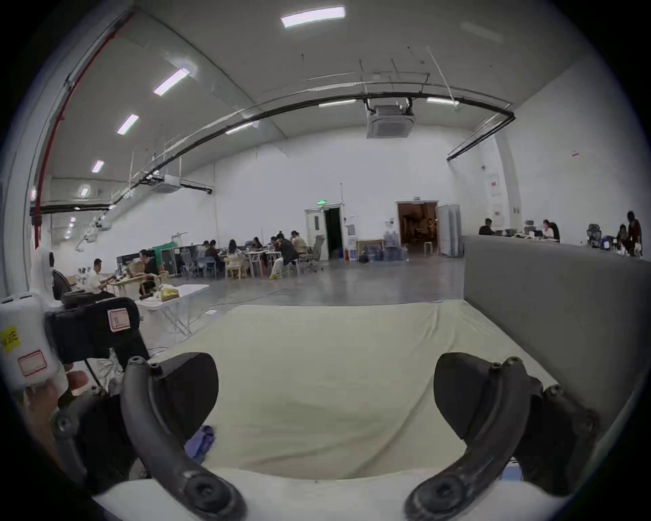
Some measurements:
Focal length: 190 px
### Is the spot at pixel 347,113 or is the spot at pixel 236,300 the farther one from the camera?
the spot at pixel 347,113

### Measure how far the spot at pixel 236,300 and the spot at pixel 248,326 are from each other. Roughly is fine.
8 ft

### Depth estimate for the spot at pixel 288,243, please. Roughly is fine.
17 ft

### Give me the depth of the spot at pixel 374,262. Roughly is fine.
21 ft

### Is it more than 4 ft from the camera to the spot at pixel 355,420?
no

